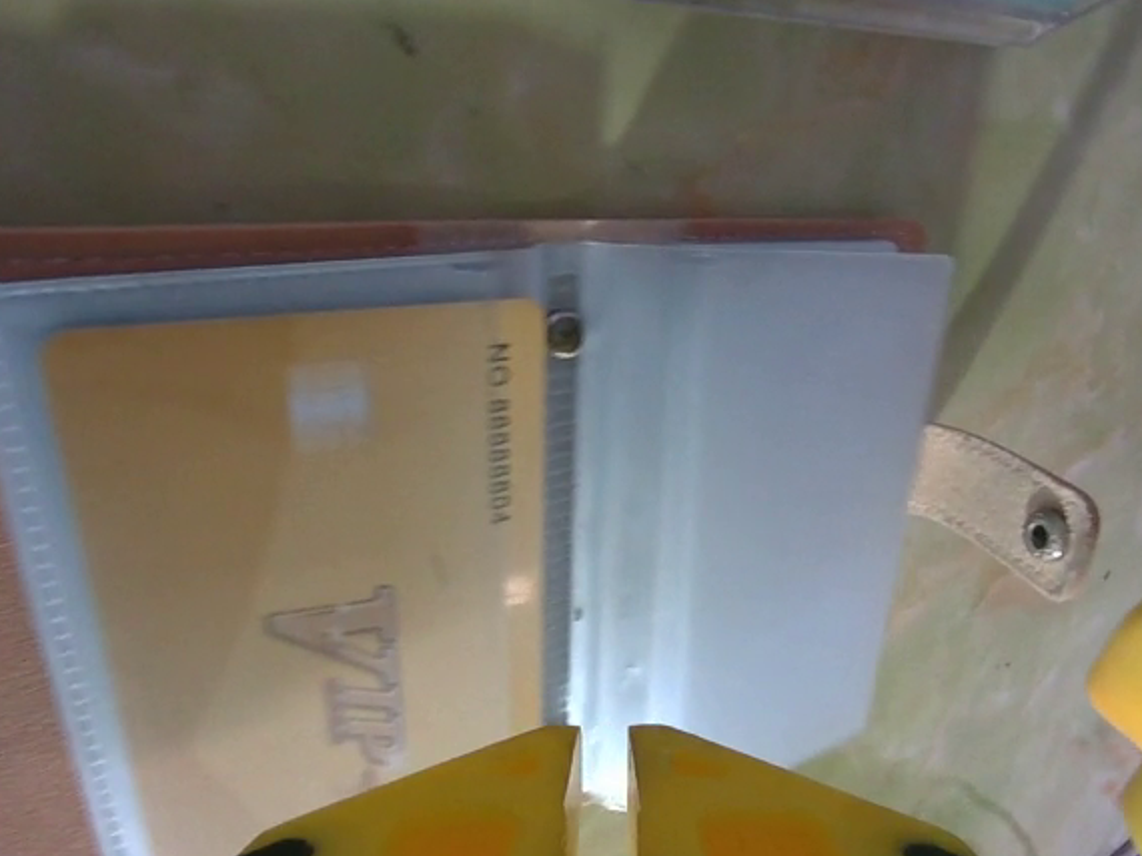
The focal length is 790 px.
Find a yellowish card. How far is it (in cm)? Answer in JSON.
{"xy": [307, 490], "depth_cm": 9.0}
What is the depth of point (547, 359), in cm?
10.9
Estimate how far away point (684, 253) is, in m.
0.113
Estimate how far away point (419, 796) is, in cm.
7.2
